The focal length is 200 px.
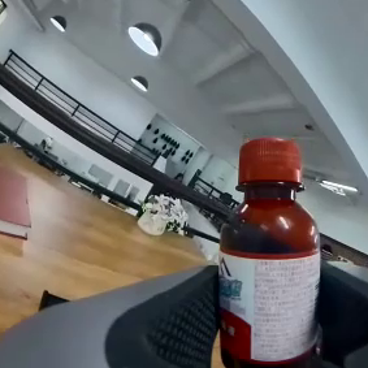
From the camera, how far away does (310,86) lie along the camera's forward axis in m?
1.22

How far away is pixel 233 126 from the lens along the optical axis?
673.2cm

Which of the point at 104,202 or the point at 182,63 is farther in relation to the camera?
the point at 182,63

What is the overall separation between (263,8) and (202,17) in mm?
2900

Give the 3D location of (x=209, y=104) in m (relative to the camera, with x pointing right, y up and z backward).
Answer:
(0.776, 2.715, -6.458)

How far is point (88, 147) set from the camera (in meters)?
1.05

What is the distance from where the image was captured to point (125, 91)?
6.22 m

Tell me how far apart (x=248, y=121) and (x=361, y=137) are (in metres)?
4.39

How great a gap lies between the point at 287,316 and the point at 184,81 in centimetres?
688.9

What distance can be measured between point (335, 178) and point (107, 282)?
6.30 metres

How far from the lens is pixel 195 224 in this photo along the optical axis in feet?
18.62

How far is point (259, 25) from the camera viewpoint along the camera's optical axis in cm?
103.0

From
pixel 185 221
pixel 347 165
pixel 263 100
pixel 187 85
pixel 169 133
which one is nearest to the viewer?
pixel 185 221

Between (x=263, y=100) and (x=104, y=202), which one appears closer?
(x=104, y=202)

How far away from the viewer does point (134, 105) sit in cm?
645.0

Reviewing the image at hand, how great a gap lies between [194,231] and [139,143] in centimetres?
594.4

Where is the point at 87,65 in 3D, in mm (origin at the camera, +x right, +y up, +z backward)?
(-3184, 3433, -5638)

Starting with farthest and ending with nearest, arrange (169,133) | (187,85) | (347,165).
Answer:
1. (169,133)
2. (187,85)
3. (347,165)

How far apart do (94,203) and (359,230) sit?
6.40 metres

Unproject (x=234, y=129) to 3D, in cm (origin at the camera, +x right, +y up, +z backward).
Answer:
(175.7, 198.9, -680.6)

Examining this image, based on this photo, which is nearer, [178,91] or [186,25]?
[186,25]

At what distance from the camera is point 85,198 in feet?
2.85

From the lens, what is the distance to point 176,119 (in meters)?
6.68
